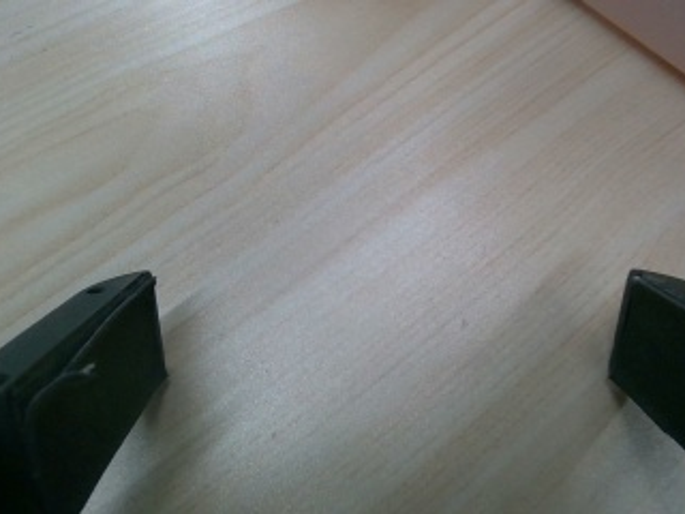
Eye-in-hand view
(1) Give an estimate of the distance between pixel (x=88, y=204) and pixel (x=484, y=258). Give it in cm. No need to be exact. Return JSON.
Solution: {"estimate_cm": 9}
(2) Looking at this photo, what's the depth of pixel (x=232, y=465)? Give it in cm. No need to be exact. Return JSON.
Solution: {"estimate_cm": 9}
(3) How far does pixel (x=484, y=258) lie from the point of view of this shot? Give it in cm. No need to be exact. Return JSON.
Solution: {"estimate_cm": 11}
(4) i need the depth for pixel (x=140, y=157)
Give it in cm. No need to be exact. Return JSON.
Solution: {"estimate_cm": 11}
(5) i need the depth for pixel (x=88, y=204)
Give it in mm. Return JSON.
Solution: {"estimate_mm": 110}
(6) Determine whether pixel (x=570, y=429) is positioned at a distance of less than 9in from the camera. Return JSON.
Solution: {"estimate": true}
